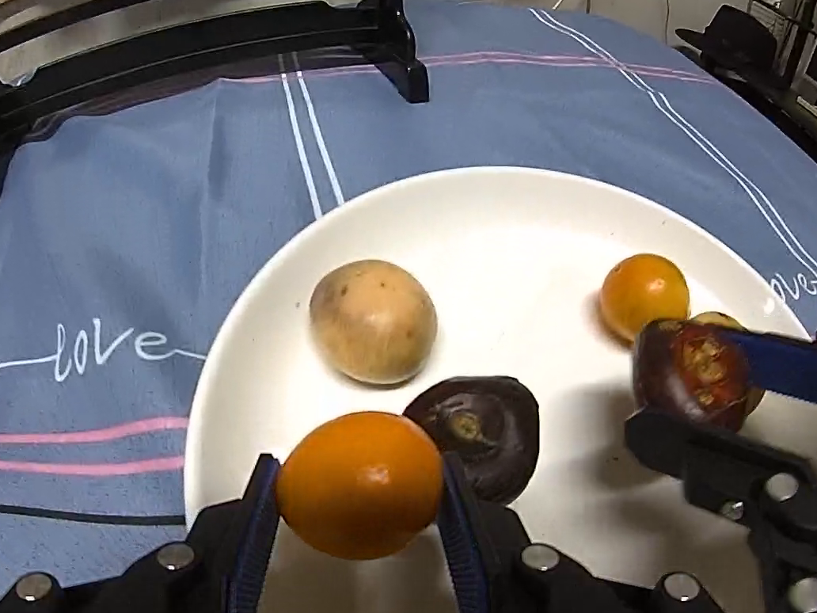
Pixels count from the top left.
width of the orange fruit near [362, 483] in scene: 0.036 metres.
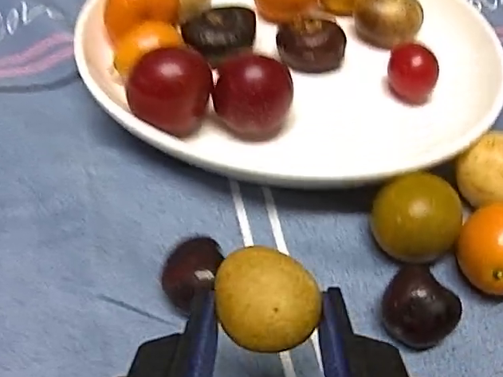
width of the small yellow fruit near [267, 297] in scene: 0.025 metres.
